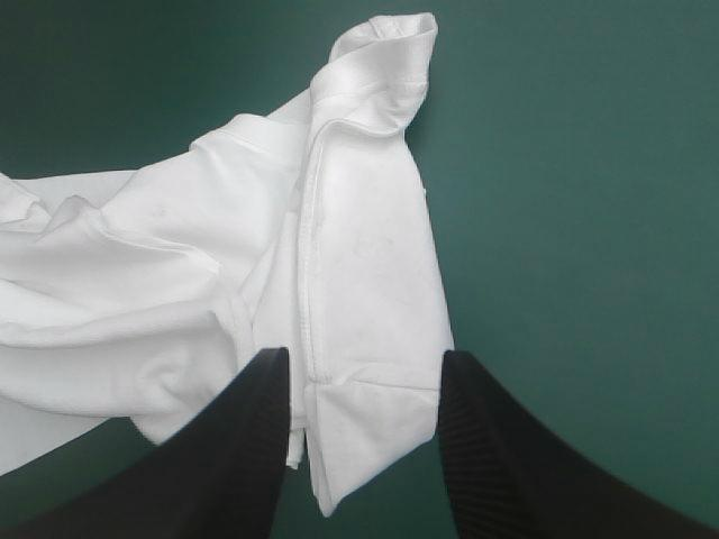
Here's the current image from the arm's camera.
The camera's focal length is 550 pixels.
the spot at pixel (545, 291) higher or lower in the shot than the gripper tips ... higher
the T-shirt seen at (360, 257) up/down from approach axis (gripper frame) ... 2.7 centimetres down
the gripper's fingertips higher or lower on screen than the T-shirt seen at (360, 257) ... lower
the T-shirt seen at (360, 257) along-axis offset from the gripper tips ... 14.3 centimetres
